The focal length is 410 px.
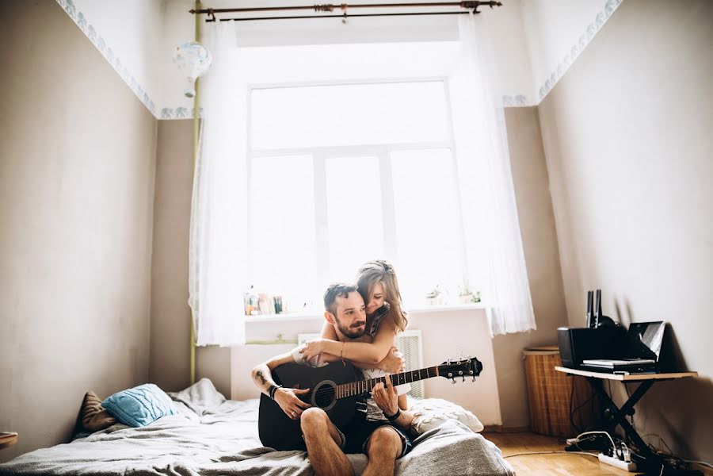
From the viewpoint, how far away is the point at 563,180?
3.06 metres

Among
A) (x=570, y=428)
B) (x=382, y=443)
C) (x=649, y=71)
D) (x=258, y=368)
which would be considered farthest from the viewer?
(x=570, y=428)

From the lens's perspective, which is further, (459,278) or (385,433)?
(459,278)

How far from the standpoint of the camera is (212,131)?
3.00 m

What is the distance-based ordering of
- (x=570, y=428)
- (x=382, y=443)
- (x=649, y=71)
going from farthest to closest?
(x=570, y=428) > (x=649, y=71) > (x=382, y=443)

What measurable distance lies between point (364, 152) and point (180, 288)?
6.01 ft

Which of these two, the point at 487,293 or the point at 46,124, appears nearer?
the point at 46,124

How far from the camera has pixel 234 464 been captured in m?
1.54

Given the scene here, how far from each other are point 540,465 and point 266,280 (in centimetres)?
222

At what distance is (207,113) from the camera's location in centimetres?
304

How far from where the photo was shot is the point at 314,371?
1.72 metres

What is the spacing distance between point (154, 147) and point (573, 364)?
10.6ft

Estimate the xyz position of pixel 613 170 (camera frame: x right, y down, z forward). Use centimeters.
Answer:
(157, -41, 252)

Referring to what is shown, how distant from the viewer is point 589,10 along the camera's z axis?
2.68m

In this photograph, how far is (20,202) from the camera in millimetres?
1820

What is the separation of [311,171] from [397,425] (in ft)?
7.59

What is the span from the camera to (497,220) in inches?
116

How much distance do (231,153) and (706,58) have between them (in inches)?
108

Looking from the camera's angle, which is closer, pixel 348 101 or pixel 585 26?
pixel 585 26

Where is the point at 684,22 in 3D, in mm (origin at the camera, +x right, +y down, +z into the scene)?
(1558, -1023, 1965)

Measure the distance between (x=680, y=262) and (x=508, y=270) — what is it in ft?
3.31

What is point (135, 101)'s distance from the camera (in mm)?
2924

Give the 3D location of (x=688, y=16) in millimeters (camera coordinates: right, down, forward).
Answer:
(1560, -1040, 1939)
